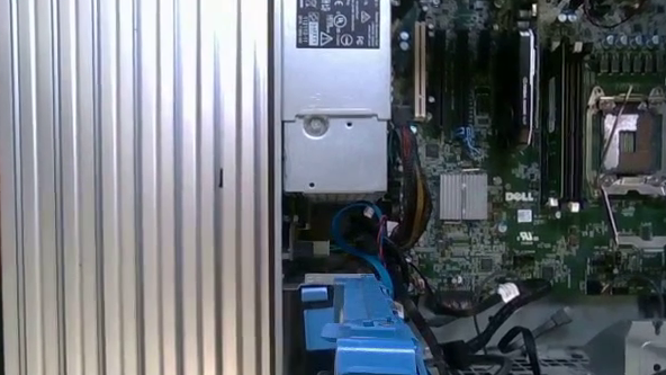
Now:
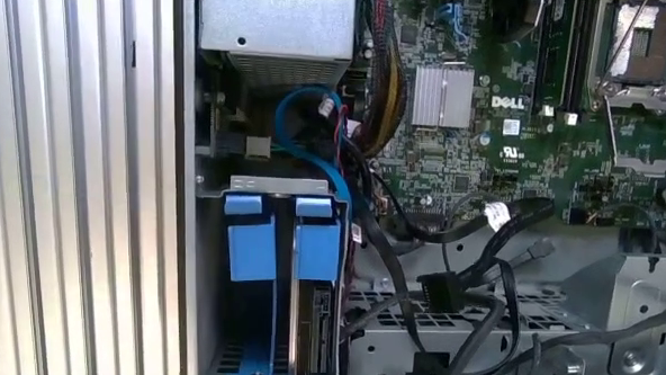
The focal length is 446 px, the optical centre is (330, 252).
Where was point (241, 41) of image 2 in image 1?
[311, 184]
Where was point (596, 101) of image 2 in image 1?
[596, 190]
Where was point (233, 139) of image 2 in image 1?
[304, 246]
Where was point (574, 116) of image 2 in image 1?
[576, 204]
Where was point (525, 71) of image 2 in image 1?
[531, 171]
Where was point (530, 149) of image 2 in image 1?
[543, 232]
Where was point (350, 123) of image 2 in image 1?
[389, 224]
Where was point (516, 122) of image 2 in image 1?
[529, 211]
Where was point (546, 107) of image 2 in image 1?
[551, 199]
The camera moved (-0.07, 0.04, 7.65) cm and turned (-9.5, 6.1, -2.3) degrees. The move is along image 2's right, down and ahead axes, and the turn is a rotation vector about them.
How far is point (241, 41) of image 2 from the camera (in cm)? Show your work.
Same point in image 1: (311, 184)
Lens distortion: small
Corrected for the turn = (311, 184) rotated by (9.5, -6.1, 2.3) degrees = (266, 103)
Parallax in y = 103 - 41 = 62 px
Pixels from centre = 103 - 252 = -149 px
Depth = (focal length * move down - pixels from centre * move ahead) / parallax = (446 * 0.04 - (-149) * 7.65) / 62 = (17.84 - (-1139.85)) / 62 = 1157.69 / 62 = 18.7 cm
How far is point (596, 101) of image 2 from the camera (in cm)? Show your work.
Same point in image 1: (596, 190)
Lens distortion: small
Corrected for the turn = (596, 190) rotated by (9.5, -6.1, 2.3) degrees = (547, 128)
Parallax in x = 547 - 596 = -49 px
Pixels from centre = 547 - 330 = 217 px
Depth = (focal length * move right - pixels from centre * move ahead) / parallax = (446 * (-0.07) - 217 * 7.65) / (-49) = (-31.22 - 1660.05) / (-49) = -1691.27 / (-49) = 34.5 cm
